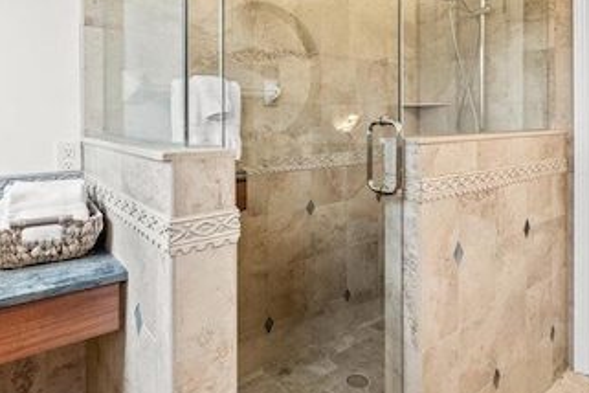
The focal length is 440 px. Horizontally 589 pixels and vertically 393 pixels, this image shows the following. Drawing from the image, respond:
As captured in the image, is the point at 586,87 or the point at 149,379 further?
the point at 586,87

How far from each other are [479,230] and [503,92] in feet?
2.71

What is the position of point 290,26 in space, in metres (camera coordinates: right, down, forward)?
(-0.02, -0.75, 1.84)

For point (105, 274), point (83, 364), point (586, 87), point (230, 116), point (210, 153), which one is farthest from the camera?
point (586, 87)

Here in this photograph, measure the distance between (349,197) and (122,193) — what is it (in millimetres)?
807

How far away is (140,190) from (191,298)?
0.30 metres

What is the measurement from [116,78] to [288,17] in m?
0.78

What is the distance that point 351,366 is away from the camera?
1696mm

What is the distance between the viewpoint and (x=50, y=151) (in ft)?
5.06

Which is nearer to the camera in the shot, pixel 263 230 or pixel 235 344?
pixel 235 344

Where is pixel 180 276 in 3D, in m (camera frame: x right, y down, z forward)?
(-0.24, 0.16, 0.97)

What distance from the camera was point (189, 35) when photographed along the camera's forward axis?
1134 mm

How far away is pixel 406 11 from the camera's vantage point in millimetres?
1808

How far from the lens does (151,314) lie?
1065mm

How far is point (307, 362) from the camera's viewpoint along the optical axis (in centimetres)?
171

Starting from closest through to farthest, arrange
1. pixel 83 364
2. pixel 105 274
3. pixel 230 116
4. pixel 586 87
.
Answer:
pixel 105 274 < pixel 230 116 < pixel 83 364 < pixel 586 87

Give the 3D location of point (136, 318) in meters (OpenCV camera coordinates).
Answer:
(-0.39, 0.29, 1.16)

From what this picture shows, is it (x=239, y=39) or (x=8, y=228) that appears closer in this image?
(x=8, y=228)

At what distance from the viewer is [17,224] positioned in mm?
1177

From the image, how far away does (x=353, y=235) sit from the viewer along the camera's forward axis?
1.72 metres

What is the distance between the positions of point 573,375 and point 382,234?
4.63ft

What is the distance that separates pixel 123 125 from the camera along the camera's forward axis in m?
1.42

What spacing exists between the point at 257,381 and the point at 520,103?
1724 millimetres
